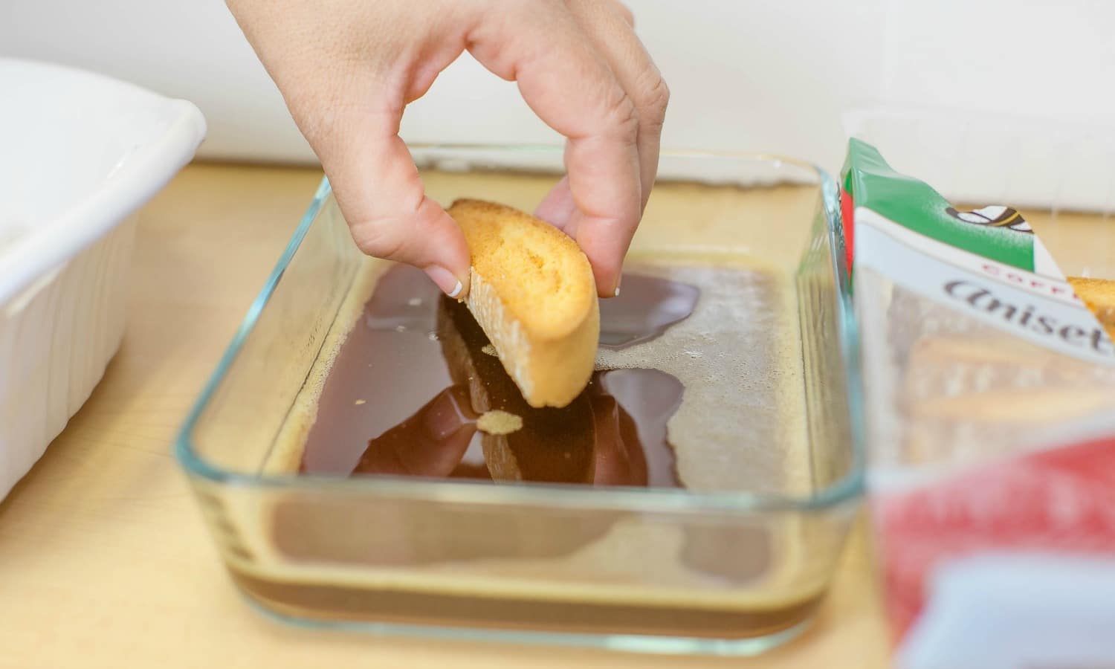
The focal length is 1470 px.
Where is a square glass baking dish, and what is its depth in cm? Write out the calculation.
Pixel: (560, 530)
Opposite edges: (203, 508), (855, 390)
Size in pixels = sqrt((855 - 203)^2 + (508 - 390)^2) = 663 px
Real size ≈ 21.2 cm
Depth = focal length * real size / size in pixels = 1470 * 21.2 / 663 = 47.0 cm
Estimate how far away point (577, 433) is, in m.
0.545
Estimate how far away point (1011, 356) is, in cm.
47.2
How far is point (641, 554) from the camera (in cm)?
45.1
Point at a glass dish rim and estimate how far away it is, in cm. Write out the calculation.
Pixel: (559, 494)
Opposite edges: (185, 421), (860, 377)
Size in pixels = sqrt((860 - 185)^2 + (421 - 377)^2) = 676 px
Real size ≈ 20.3 cm
Depth = focal length * real size / size in pixels = 1470 * 20.3 / 676 = 44.1 cm
